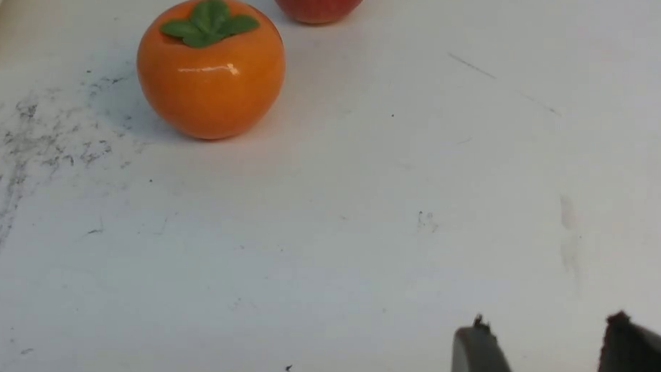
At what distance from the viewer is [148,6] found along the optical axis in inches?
20.52

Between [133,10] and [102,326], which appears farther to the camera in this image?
[133,10]

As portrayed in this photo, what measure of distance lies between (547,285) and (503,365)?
211mm

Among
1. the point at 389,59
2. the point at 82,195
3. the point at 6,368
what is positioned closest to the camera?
the point at 6,368

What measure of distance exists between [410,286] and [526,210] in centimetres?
8.1

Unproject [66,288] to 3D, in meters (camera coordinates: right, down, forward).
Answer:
(-0.122, 0.047, 0.294)

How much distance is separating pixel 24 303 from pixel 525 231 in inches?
9.37

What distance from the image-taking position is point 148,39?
36.0 centimetres

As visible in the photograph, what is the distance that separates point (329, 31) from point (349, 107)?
102mm

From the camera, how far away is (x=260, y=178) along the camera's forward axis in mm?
355

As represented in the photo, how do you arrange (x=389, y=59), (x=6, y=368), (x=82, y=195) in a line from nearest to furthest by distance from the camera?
(x=6, y=368) → (x=82, y=195) → (x=389, y=59)

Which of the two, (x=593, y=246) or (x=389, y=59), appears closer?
(x=593, y=246)

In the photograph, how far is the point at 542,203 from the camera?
33.7 centimetres

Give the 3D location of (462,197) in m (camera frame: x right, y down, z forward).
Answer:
(0.068, 0.006, 0.341)

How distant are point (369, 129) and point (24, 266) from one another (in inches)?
8.00

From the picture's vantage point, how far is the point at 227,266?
0.305 meters

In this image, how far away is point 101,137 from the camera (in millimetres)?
387

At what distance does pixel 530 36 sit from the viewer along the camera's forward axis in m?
0.472

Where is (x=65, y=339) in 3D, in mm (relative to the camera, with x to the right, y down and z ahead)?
(-114, 66, 272)

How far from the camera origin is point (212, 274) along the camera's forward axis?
301 millimetres

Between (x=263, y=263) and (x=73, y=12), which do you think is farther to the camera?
(x=73, y=12)

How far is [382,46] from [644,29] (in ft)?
0.600

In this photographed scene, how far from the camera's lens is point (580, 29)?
478 millimetres
